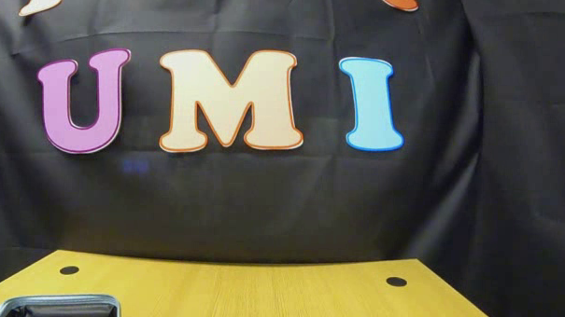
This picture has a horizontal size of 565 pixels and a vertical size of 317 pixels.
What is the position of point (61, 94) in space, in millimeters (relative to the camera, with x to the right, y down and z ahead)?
(-615, -245, 677)

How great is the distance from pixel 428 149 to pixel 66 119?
106.6 centimetres

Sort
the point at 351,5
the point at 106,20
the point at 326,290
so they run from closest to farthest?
the point at 326,290, the point at 106,20, the point at 351,5

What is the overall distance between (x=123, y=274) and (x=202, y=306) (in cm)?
25.2

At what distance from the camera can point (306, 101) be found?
2.631 feet

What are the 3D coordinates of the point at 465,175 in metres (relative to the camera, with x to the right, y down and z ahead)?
(0.630, 0.034, 0.887)

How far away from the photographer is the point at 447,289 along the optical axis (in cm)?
64.1

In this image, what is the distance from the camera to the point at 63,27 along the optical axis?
2.258ft

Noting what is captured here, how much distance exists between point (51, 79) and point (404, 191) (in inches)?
43.89

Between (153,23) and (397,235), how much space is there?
3.323 feet

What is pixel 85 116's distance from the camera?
0.694 m

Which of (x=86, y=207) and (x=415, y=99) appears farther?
(x=415, y=99)

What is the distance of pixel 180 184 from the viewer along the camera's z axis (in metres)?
0.734

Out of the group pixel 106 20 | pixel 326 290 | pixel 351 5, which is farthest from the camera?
pixel 351 5

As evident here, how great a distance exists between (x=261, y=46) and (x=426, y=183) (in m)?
0.662

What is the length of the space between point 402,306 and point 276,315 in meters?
0.296

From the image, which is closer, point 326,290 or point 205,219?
point 326,290

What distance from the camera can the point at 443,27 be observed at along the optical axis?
0.890 metres

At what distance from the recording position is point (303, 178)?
0.788 meters

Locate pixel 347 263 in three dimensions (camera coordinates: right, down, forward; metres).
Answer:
(0.200, 0.335, 0.809)

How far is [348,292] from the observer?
632 millimetres

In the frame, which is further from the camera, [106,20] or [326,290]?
[106,20]

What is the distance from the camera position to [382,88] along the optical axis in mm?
838
